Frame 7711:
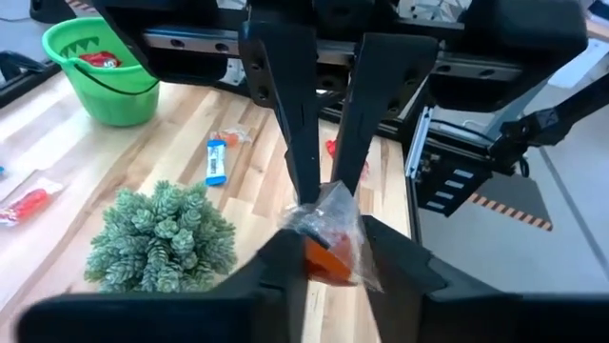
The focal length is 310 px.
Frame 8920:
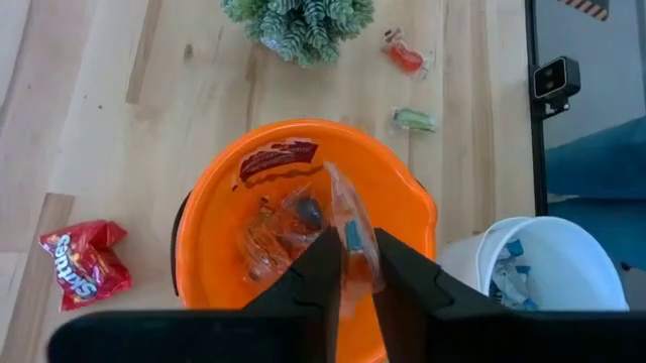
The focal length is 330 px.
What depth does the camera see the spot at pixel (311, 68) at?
14.8 inches
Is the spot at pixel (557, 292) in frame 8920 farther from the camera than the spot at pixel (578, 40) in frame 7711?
Yes
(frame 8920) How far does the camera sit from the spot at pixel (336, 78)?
15.0 inches
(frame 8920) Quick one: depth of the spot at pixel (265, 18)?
10.3 inches
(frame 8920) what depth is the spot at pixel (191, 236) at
7.4 inches
